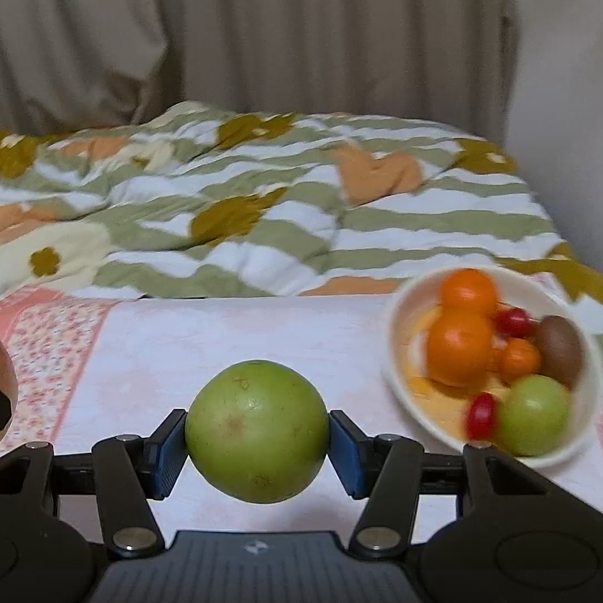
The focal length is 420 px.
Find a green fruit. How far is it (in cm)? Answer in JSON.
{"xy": [256, 430], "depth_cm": 11.5}
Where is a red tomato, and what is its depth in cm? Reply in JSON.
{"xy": [513, 322], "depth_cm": 30.0}
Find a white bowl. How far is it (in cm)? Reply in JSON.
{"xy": [417, 295], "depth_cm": 33.4}
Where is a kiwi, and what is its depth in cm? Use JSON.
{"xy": [556, 337], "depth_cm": 26.7}
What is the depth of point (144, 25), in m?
0.979
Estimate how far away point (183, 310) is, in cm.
38.8
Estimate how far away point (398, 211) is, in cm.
78.9
